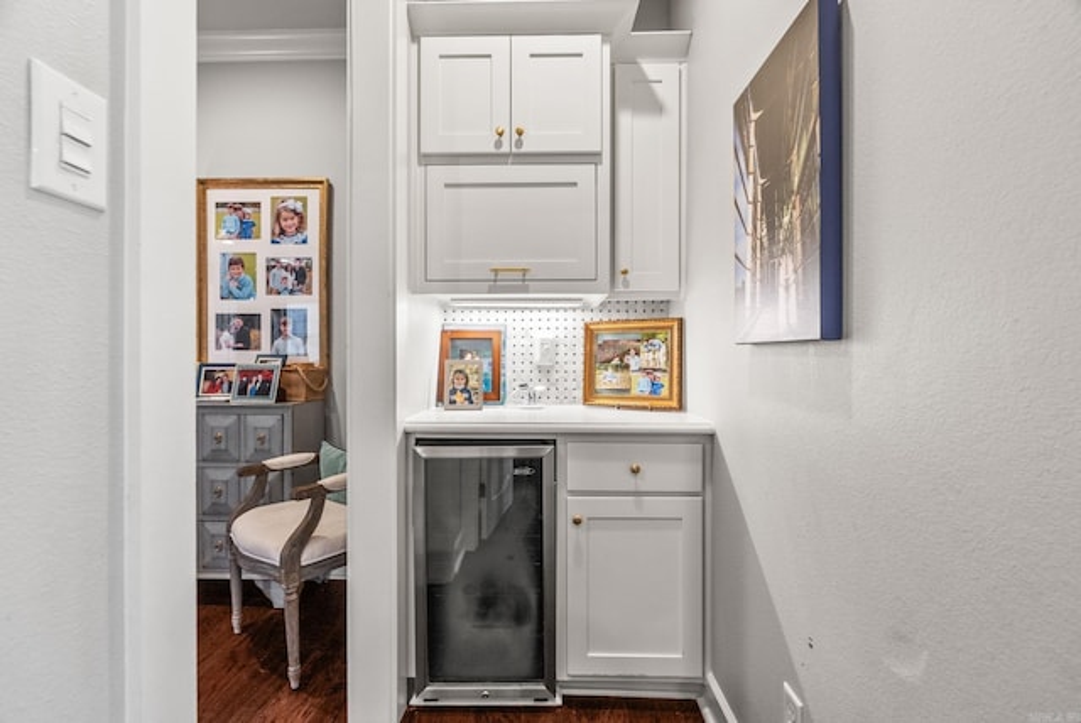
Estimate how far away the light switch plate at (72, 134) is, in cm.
58.2
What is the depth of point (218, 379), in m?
2.768
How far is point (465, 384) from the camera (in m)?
2.273
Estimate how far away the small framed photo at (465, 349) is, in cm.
240.2
